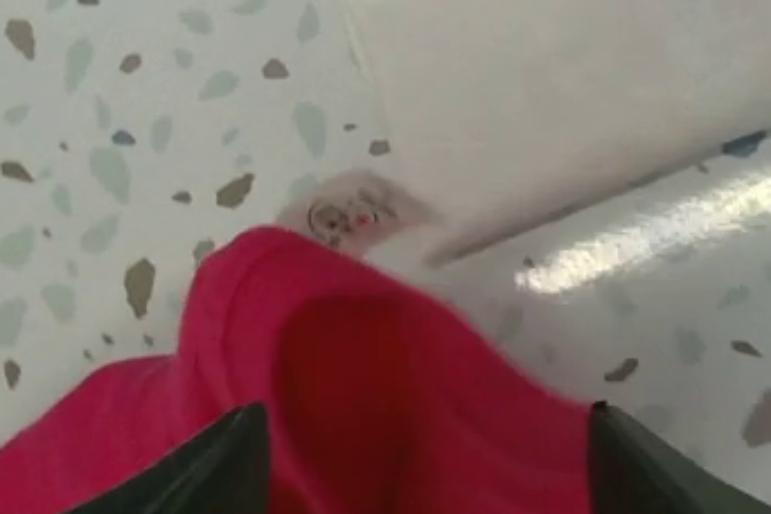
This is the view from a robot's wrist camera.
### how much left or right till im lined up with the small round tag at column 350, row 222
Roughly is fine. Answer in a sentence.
The left/right displacement of the small round tag at column 350, row 222 relative to the tool tip is 3 centimeters to the left.

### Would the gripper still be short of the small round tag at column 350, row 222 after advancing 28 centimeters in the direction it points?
no

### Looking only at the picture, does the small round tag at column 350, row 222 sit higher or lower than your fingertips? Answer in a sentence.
In the picture, the small round tag at column 350, row 222 appears higher than the fingertips.

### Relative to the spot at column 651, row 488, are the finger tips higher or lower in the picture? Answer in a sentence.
The finger tips are higher in the picture.

